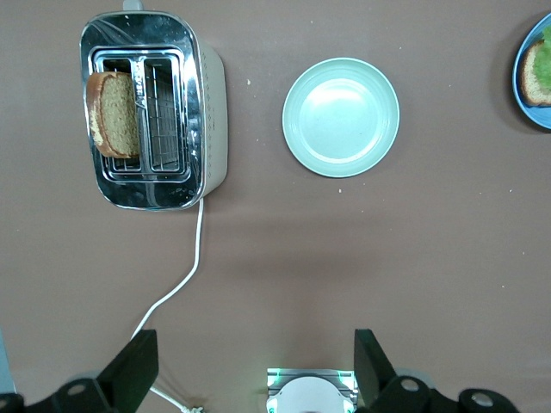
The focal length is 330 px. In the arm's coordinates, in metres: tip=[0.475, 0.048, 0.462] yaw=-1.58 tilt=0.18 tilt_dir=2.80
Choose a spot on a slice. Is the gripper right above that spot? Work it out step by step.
Slice: pixel (109, 89)
Where the gripper would land: (287, 178)
Gap right in the image: about -0.204 m
Gap up in the image: about 0.143 m
Image right, in the arm's axes = (cos(yaw), sin(yaw)) = (cos(-1.58), sin(-1.58)) = (-0.009, -1.000)
Image up, in the arm's axes = (-sin(yaw), cos(yaw)) = (1.000, -0.009)
Move = gap right * image right + gap up * image up = -0.204 * (-0.009, -1.000) + 0.143 * (1.000, -0.009) = (0.145, 0.203) m
Goal = tip + move = (0.475, 0.048) + (0.145, 0.203) = (0.620, 0.251) m
Length of the move = sqrt(0.145^2 + 0.203^2) = 0.249 m
Lined up (within 0.02 m)? 0.249 >= 0.02, so no
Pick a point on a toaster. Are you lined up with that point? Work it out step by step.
Toaster: pixel (175, 69)
Where the gripper would land: (287, 178)
Gap right in the image: about -0.131 m
Gap up in the image: about 0.168 m
Image right, in the arm's axes = (cos(yaw), sin(yaw)) = (cos(-1.58), sin(-1.58)) = (-0.009, -1.000)
Image up, in the arm's axes = (-sin(yaw), cos(yaw)) = (1.000, -0.009)
Move = gap right * image right + gap up * image up = -0.131 * (-0.009, -1.000) + 0.168 * (1.000, -0.009) = (0.169, 0.129) m
Goal = tip + move = (0.475, 0.048) + (0.169, 0.129) = (0.644, 0.177) m
Length of the move = sqrt(0.169^2 + 0.129^2) = 0.213 m
Lined up (within 0.02 m)? 0.213 >= 0.02, so no
